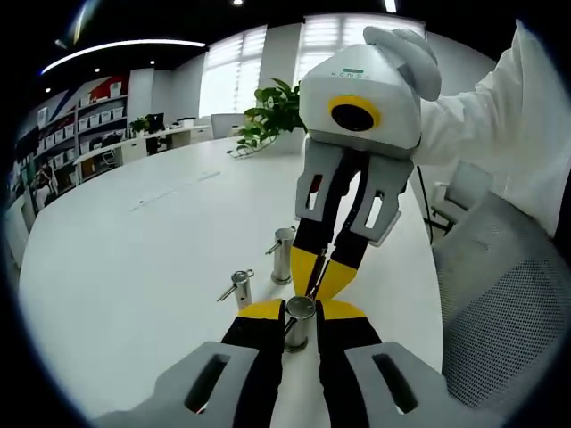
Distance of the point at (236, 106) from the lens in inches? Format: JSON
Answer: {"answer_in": 109.8}
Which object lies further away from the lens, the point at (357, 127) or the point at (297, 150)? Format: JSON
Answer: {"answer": "point at (297, 150)"}
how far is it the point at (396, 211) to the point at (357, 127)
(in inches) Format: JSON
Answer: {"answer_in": 2.4}
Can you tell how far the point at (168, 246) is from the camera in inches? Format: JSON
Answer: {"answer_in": 9.1}
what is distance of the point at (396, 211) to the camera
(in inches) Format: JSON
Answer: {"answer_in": 4.5}
